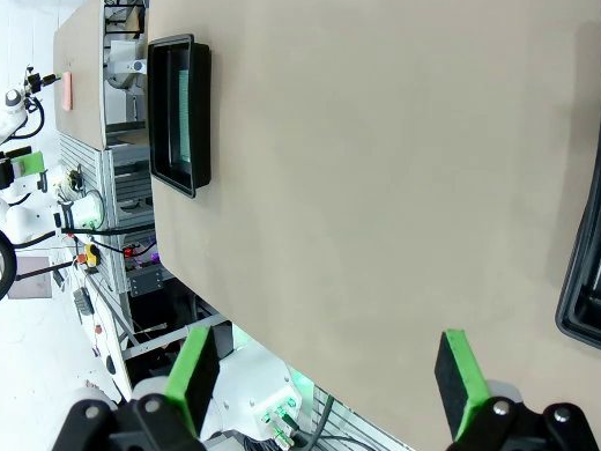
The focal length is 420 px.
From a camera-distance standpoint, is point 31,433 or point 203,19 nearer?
point 203,19

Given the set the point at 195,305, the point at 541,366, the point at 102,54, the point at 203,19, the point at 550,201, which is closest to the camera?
the point at 550,201

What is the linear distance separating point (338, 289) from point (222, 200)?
0.617ft

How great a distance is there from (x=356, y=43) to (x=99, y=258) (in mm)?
1676

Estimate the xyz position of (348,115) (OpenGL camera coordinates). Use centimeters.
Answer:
(3.6, 8.4, -30.8)

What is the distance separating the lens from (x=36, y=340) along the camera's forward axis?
274.9 cm

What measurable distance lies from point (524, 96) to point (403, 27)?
0.317 feet

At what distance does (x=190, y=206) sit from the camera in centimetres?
54.4

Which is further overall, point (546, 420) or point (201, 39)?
point (201, 39)

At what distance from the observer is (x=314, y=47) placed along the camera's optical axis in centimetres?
31.8

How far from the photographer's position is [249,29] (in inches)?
14.85

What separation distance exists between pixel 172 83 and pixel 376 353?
410 millimetres

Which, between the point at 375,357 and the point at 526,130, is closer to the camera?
the point at 526,130

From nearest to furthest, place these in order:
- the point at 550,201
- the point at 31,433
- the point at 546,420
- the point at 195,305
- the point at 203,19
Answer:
the point at 546,420 → the point at 550,201 → the point at 203,19 → the point at 195,305 → the point at 31,433

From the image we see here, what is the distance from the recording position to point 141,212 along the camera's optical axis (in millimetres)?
1573

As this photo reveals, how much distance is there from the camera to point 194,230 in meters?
0.55

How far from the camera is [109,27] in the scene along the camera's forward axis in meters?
2.50

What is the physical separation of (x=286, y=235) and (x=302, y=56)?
165 mm

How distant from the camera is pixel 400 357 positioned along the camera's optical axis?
0.32 m

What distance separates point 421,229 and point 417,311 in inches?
2.51

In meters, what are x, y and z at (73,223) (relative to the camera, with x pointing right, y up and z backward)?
(-0.886, 0.005, -1.463)

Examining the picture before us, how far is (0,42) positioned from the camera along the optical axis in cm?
214.5

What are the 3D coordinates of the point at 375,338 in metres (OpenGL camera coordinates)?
(0.062, -0.094, -0.336)
